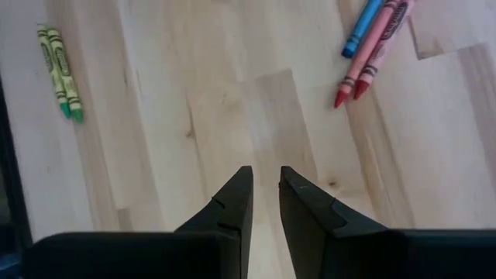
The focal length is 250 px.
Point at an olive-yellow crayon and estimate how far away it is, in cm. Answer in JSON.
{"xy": [54, 35], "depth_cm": 22.9}
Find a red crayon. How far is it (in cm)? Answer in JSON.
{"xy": [404, 11], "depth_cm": 17.4}
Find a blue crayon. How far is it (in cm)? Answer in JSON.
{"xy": [355, 39], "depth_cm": 18.0}
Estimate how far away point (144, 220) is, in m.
0.217
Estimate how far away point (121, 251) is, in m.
0.034
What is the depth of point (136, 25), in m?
0.220
